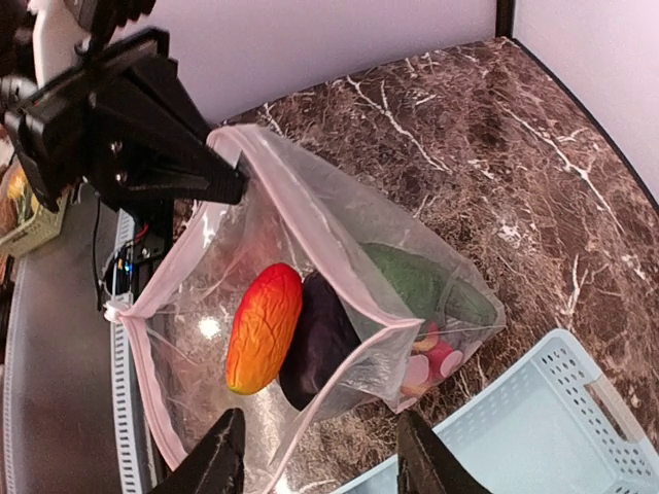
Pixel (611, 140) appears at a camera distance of 0.40 m.
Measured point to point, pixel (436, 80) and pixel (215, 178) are 0.53 m apart.
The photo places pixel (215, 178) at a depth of 0.15 m.
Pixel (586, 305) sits 0.33 m from the camera.
